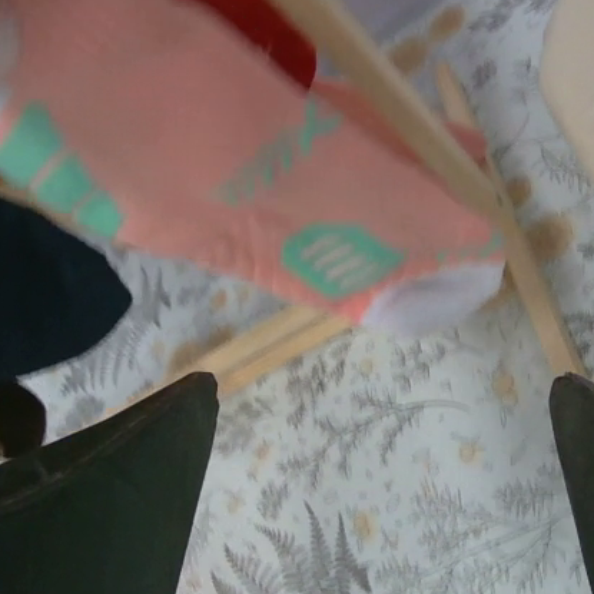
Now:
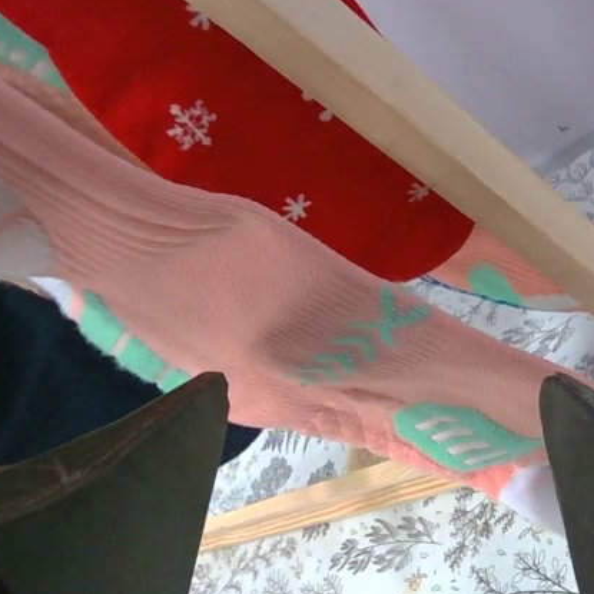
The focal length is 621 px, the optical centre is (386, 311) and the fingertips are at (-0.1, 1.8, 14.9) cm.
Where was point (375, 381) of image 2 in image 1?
[280, 199]
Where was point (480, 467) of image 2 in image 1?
[347, 292]
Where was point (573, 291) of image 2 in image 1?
[400, 126]
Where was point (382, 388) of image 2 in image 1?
[282, 209]
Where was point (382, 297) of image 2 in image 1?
[307, 104]
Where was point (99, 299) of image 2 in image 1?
[42, 109]
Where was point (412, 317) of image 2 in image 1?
[328, 124]
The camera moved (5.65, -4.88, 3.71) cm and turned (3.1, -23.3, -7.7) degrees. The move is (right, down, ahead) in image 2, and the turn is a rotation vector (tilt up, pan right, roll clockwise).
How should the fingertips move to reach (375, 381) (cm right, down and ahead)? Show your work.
Match in image 1: (280, 199)
Lens distortion: small
With the camera's turn undone = (280, 199) rotated by (-3.1, 23.3, 7.7) degrees = (550, 236)
Shift in x = 550 - 375 = 175 px
Pixels from centre = 550 - 386 = 164 px
Depth = (focal length · move right - pixels from centre · move ahead) / shift = (621 · 5.65 - 164 · 3.71) / 175 = (3508.65 - 608.44) / 175 = 2900.21 / 175 = 16.6 cm
Right of the camera = (x - centre x) · depth / focal length = (375 - 386) · 16.6 / 621 = -0.3 cm
Down from the camera = (y - centre y) · depth / focal length = (381 - 311) · 16.6 / 621 = 1.9 cm
Offset = (right, down, depth) - fingertips = (-0.3, 1.9, 16.6) - (-0.1, 1.8, 14.9) = (-0.2, 0.1, 1.7) cm
Would closing now pinch that exact spot? maybe
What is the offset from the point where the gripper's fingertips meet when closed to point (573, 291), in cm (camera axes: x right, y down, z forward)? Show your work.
Match in image 1: (400, 126)
Lens distortion: small
With the camera's turn undone = (400, 126) rotated by (-3.1, 23.3, 7.7) degrees = (693, 167)
Shift in y = 167 - 291 = -124 px
Pixels from centre = 167 - 311 = -144 px
Depth = (focal length · move down - pixels from centre · move ahead) / shift = (621 · (-4.88) - (-144) · 3.71) / (-124) = (-3030.48 - (-534.24)) / (-124) = -2496.24 / (-124) = 20.1 cm
Right of the camera = (x - centre x) · depth / focal length = (573 - 386) · 20.1 / 621 = 6.1 cm
Down from the camera = (y - centre y) · depth / focal length = (291 - 311) · 20.1 / 621 = -0.6 cm
Offset = (right, down, depth) - fingertips = (6.1, -0.6, 20.1) - (-0.1, 1.8, 14.9) = (6.2, -2.4, 5.2) cm
Would closing now pinch that exact spot? no
